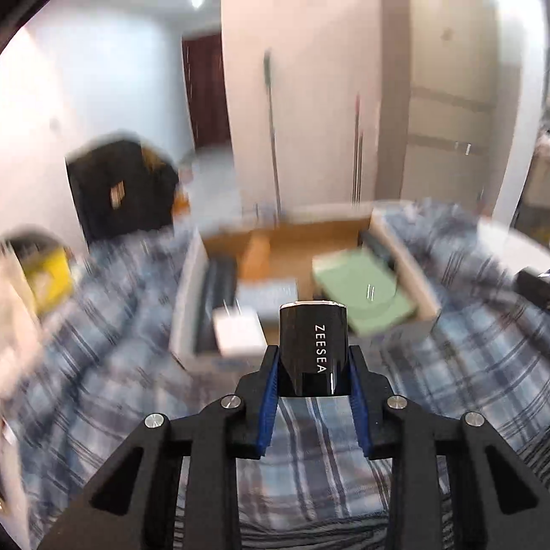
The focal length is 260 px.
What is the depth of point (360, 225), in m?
0.352
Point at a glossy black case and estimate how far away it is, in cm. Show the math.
Pixel: (314, 334)
Opposite edges: (313, 301), (313, 397)
Apparent size = 397 - 301 = 96 px
Physical size ~ 4.1 cm
Distance = focal length * physical size / apparent size = 260 * 4.1 / 96 = 11.1 cm
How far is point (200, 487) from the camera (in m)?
0.041
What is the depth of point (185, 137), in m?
3.204
